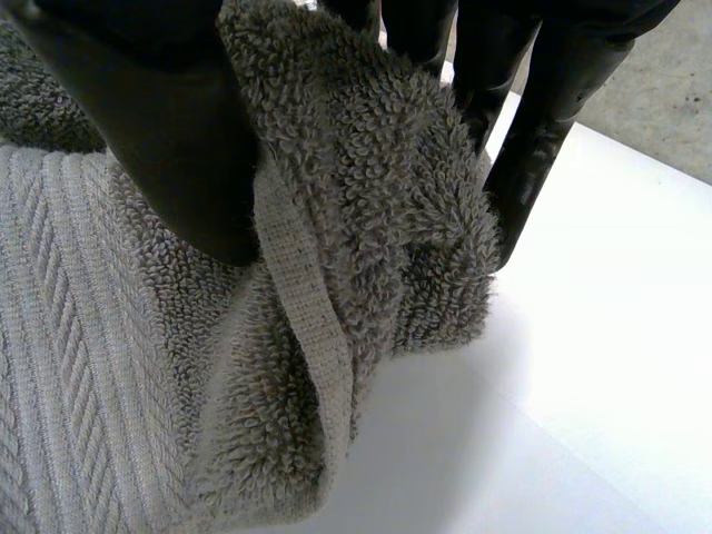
> From the camera's point of view, which is nearer: pixel x=668, y=57 or pixel x=525, y=340?
pixel x=525, y=340
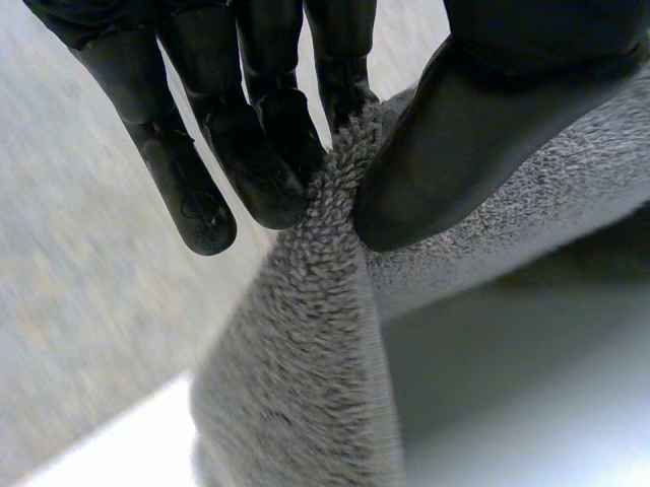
> From the camera's point of view, which is nearer: pixel x=166, y=360 or pixel x=175, y=177?
pixel x=175, y=177
